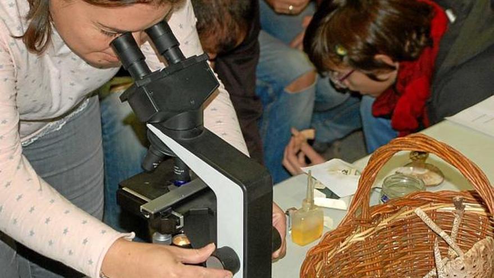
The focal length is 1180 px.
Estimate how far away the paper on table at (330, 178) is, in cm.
198.8
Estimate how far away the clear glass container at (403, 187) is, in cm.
192.7
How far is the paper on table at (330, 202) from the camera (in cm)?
193.8
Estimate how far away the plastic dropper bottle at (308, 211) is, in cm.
185.8
